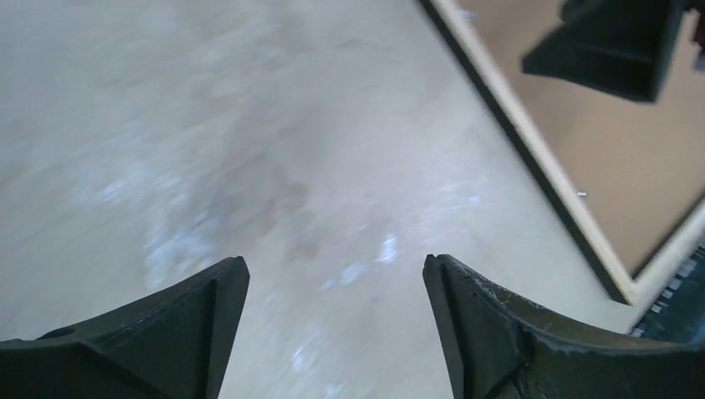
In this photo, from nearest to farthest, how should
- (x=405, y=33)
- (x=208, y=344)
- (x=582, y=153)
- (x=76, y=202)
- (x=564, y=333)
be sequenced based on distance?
(x=564, y=333), (x=208, y=344), (x=76, y=202), (x=405, y=33), (x=582, y=153)

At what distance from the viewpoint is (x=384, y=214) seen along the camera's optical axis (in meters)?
0.28

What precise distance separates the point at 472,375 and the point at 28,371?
0.10 meters

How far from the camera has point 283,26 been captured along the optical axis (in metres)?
0.26

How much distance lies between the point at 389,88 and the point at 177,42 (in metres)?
0.15

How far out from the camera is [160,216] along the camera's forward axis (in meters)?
0.24

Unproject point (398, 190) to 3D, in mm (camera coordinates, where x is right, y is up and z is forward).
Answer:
(32, 10, 285)

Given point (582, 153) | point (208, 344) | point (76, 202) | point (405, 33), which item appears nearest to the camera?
point (208, 344)

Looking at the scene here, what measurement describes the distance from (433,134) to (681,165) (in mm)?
277

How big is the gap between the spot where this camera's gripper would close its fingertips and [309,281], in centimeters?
12.8

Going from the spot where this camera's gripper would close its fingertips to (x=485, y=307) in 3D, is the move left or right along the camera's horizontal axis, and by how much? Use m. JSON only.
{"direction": "right", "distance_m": 0.042}

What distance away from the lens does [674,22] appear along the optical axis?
0.16m

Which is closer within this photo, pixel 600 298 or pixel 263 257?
pixel 263 257

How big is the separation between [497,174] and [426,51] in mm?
120

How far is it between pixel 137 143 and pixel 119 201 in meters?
0.04

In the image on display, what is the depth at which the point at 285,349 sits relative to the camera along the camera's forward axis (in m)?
0.27

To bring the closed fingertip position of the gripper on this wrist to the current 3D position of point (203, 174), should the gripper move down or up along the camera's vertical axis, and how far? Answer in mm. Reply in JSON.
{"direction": "up", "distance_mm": 44}

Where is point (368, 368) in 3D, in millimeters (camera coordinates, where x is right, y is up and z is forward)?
(9, -132, 284)

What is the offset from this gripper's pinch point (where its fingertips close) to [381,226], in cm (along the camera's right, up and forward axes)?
(2.6, 0.6, 13.4)

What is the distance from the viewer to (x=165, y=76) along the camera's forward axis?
9.37 inches

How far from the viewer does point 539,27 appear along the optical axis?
0.31m

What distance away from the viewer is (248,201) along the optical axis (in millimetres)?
255

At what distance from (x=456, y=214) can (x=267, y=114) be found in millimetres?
171

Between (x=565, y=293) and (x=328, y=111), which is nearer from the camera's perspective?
(x=328, y=111)

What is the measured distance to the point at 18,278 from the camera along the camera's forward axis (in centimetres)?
22.0

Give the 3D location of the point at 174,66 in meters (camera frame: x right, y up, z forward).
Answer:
(-0.124, 0.092, 0.239)

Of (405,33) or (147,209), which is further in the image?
(405,33)
